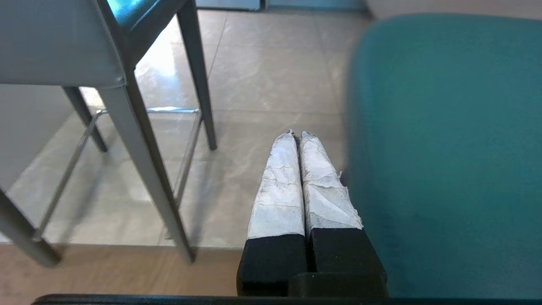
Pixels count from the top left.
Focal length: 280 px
- pixel (62, 98) further from lens than pixel (342, 65)
- no
- For this image, determine the depth of pixel (70, 173).
- 788 millimetres
- From the camera, how far is pixel (121, 159)?
- 992 millimetres
- So how far away from us is pixel (194, 201) in this picture?
- 883 millimetres
